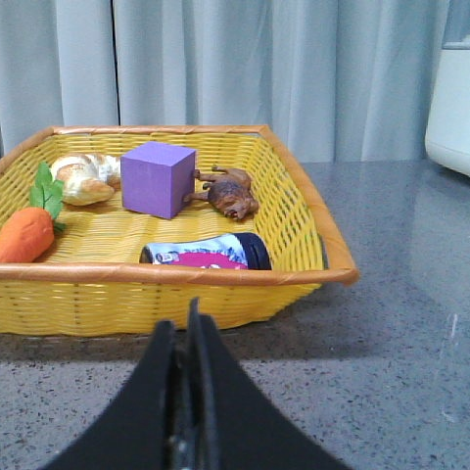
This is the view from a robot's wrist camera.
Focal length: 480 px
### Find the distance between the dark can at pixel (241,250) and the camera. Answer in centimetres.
Roughly 31.0cm.

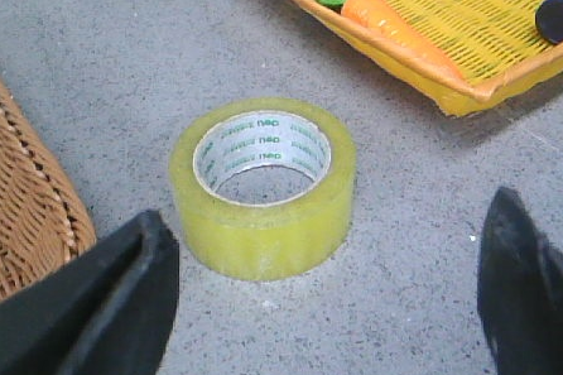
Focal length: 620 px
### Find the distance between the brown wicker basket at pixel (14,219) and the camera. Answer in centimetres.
Roughly 34.2cm.

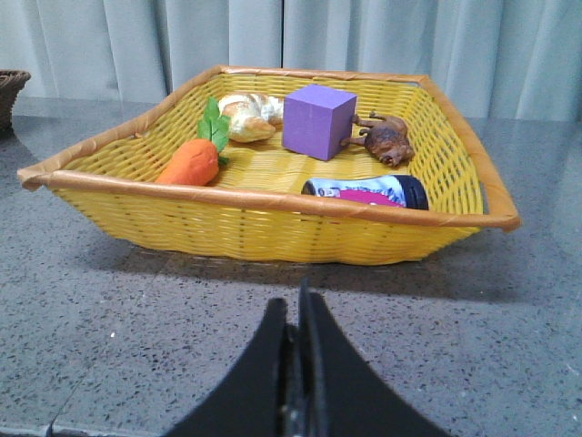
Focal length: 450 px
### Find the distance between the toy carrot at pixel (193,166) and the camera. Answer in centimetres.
Roughly 38.3cm.

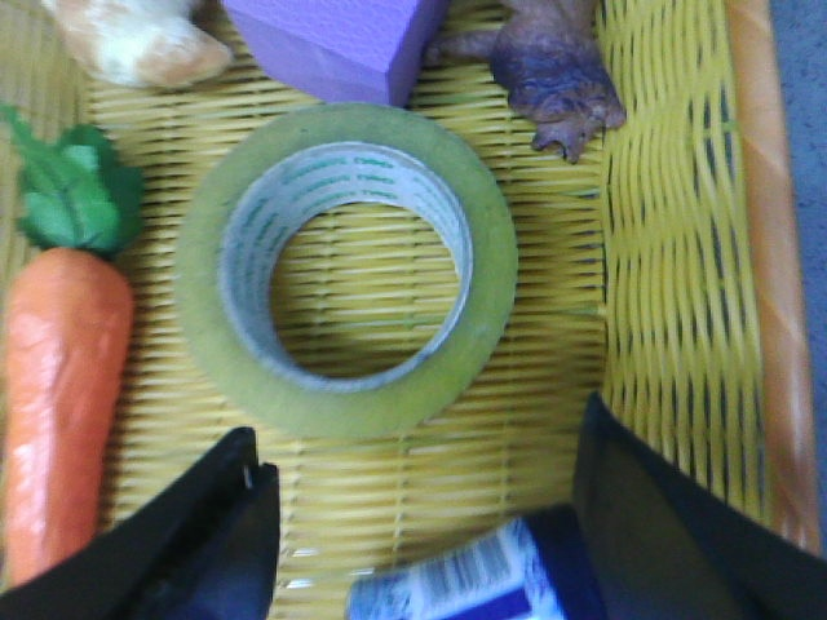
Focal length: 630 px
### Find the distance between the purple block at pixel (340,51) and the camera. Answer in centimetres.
Roughly 21.0cm.

